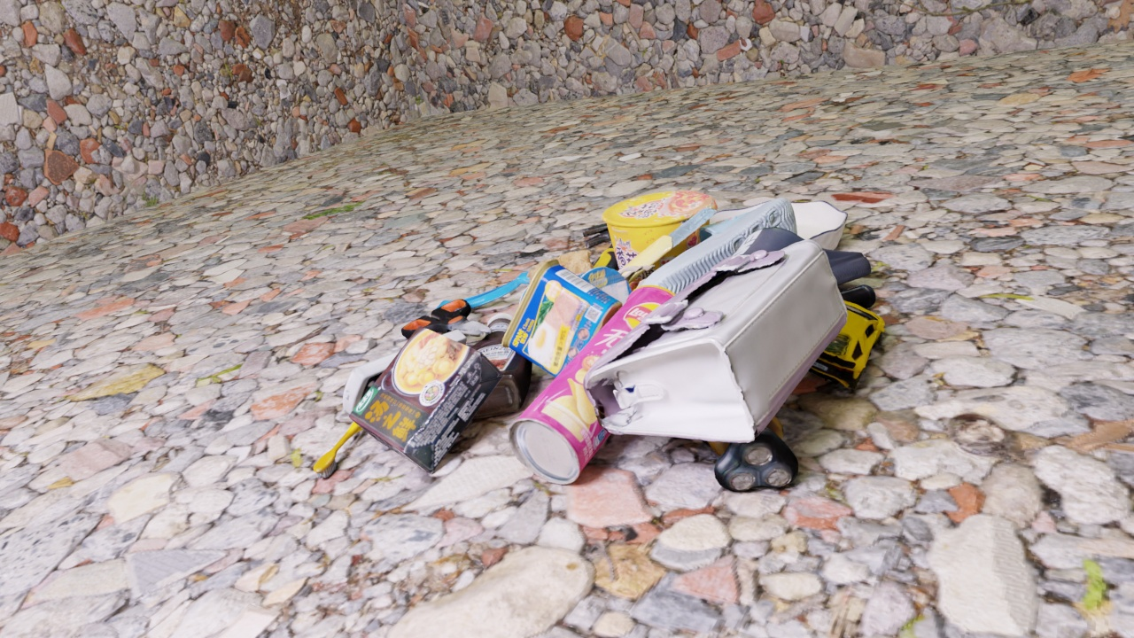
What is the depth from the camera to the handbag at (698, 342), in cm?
65.8
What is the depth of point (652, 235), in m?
0.969
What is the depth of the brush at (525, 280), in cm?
105.5
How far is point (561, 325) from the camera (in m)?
0.785
